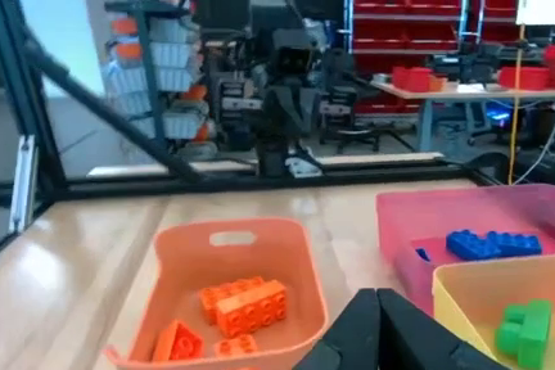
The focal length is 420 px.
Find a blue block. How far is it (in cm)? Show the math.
Position in the image: (517, 244)
Edge pixels: (493, 243), (541, 248)
Span in the image = √((541 − 493)² + (248 − 243)²) = 48 px
Physical span ≈ 5.6 cm
Distance = focal length × physical span ÷ span in the image = 420 × 5.6 ÷ 48 = 49.0 cm
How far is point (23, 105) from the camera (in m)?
0.594
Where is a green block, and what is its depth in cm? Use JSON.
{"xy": [522, 333], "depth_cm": 33.7}
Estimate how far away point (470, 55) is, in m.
2.649
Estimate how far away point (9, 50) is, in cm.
56.1
